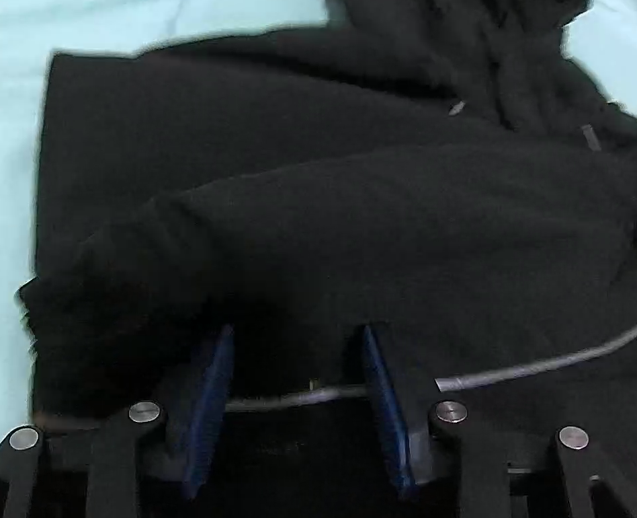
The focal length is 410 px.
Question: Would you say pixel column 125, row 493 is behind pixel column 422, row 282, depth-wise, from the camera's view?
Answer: nope

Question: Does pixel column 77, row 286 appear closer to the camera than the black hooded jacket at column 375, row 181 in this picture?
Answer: yep

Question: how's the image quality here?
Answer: a bit soft and grainy

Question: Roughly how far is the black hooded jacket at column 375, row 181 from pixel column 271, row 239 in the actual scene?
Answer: about 39 mm

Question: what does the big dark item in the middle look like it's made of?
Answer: it looks like it's made of soft black fabric.

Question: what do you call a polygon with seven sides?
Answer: a heptagon

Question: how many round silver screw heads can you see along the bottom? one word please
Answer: four

